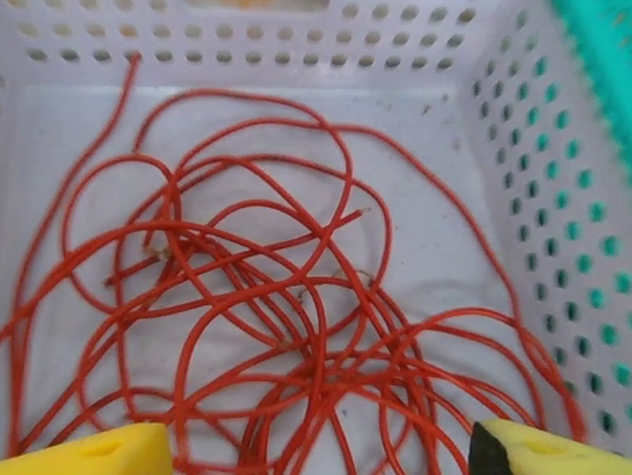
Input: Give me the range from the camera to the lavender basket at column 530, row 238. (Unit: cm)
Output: 24.6 cm
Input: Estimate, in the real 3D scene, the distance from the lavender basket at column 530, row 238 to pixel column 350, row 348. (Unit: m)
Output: 0.100 m
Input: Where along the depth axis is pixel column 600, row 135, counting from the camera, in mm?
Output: 202 mm
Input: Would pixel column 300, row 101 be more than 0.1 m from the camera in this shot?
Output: Yes
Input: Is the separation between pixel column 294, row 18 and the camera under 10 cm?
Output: No
